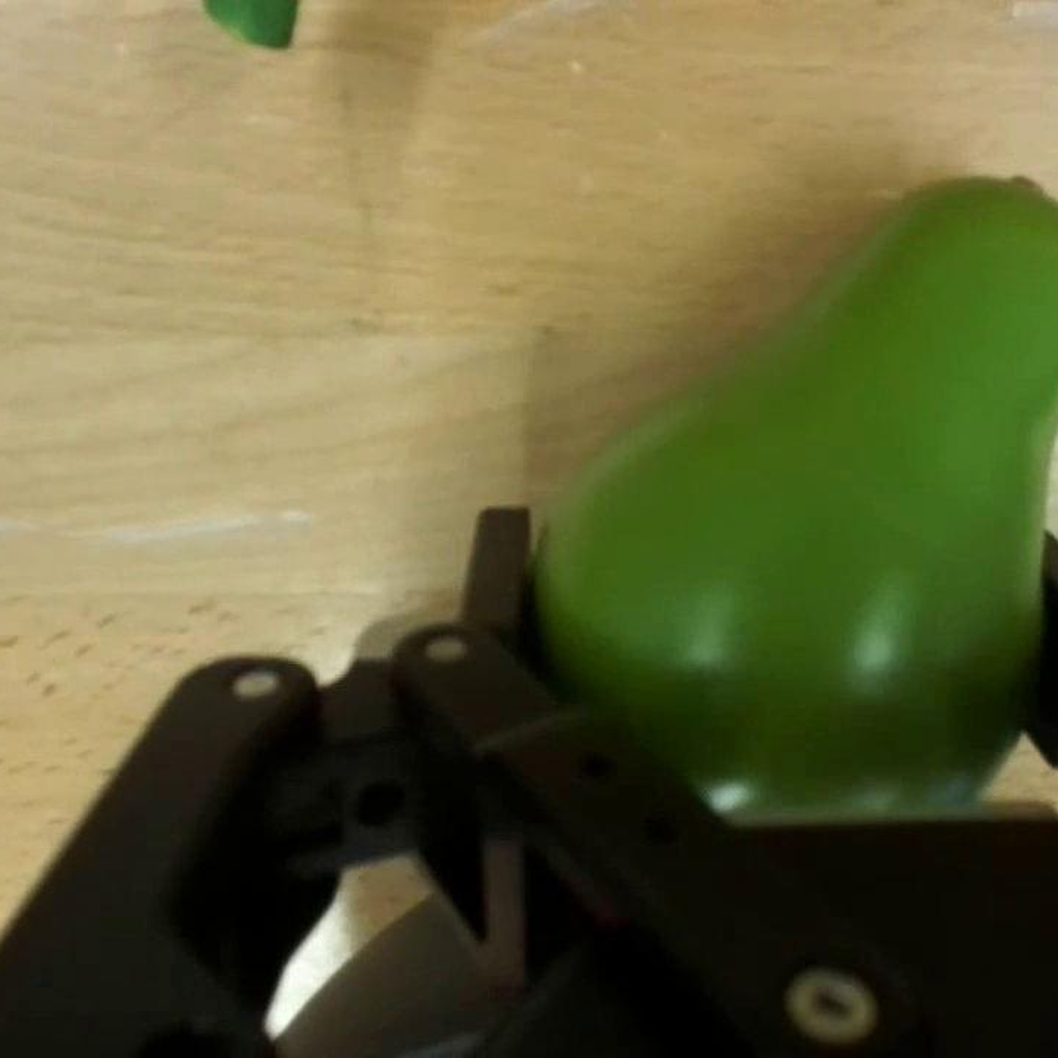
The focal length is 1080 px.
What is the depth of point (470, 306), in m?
0.16
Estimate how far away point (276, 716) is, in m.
0.11
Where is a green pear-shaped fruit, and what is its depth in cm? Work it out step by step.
Location: (828, 506)
Edges: (608, 450), (1044, 527)
Size in the image = sqrt((1044 - 608)^2 + (527 - 450)^2) = 443 px
True size: about 5.4 cm
Distance from the camera = focal length * true size / size in the image = 1080 * 5.4 / 443 = 13.2 cm
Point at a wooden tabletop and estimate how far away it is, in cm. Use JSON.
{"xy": [93, 397], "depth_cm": 17.0}
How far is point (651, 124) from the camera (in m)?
0.15
